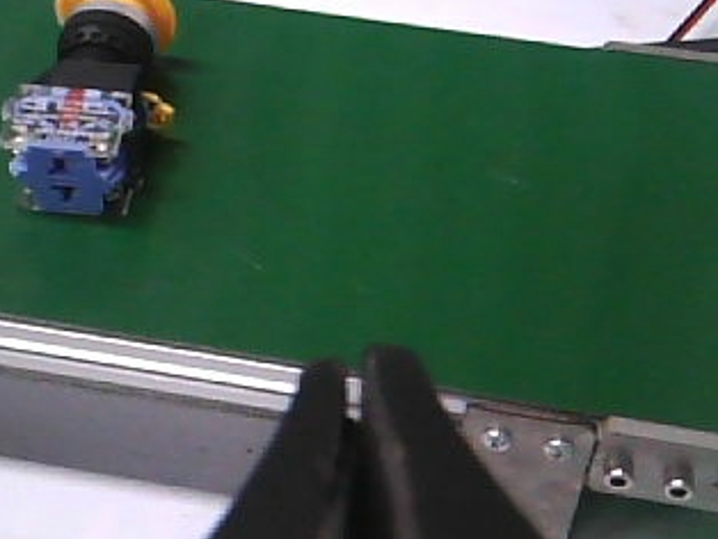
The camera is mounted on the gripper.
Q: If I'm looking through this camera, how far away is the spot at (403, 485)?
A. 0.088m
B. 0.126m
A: A
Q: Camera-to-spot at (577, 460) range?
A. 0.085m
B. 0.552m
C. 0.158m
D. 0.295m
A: D
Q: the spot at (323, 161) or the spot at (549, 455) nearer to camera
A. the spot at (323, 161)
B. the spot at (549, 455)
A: B
